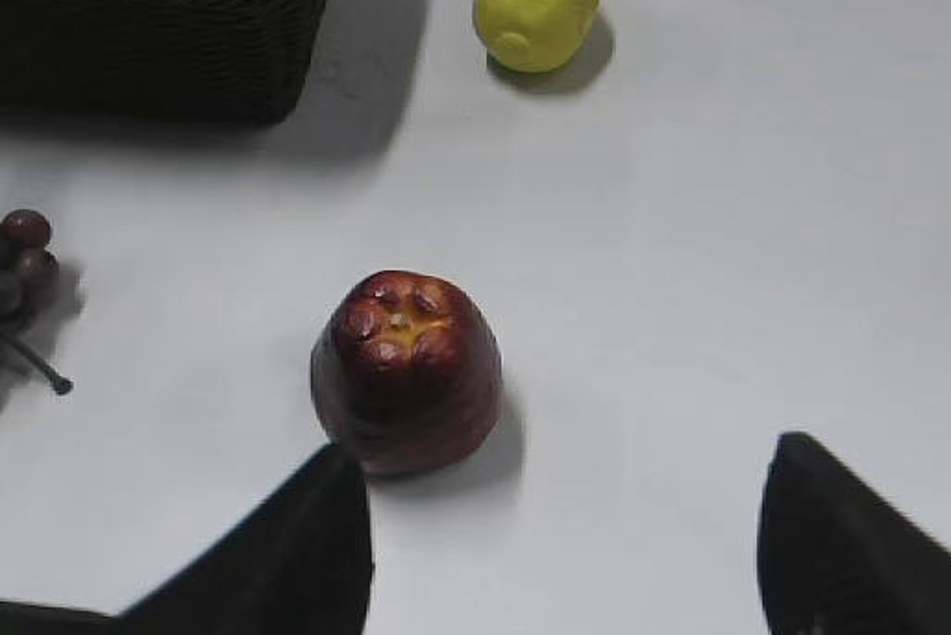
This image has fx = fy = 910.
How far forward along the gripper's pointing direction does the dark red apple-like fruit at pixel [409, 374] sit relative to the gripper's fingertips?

About 7 inches.

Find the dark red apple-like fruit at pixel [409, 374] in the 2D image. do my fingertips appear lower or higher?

Lower.

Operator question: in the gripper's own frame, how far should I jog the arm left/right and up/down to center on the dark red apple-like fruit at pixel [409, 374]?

2 inches left, 3 inches down.

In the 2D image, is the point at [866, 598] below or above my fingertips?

Below.

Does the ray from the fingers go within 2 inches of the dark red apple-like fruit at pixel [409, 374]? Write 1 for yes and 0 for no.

0

